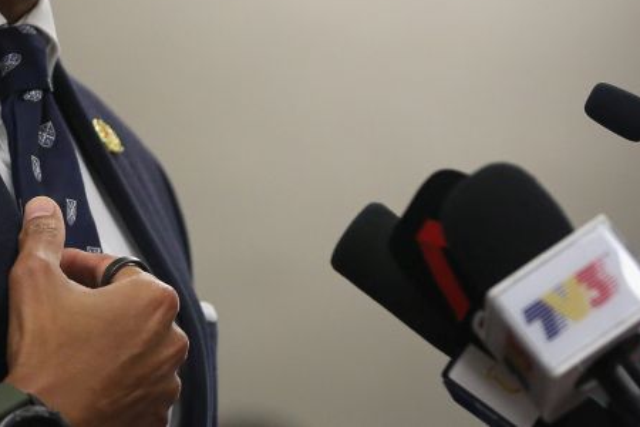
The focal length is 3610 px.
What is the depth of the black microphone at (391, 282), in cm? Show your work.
Opposite edges: (337, 243), (463, 343)
Actual span across the line of sight ≈ 7.2 cm
Span in the image = √((463 − 337)² + (343 − 243)²) = 161 px
Distance = focal length × actual span ÷ span in the image = 3610 × 7.2 ÷ 161 = 161.4 cm
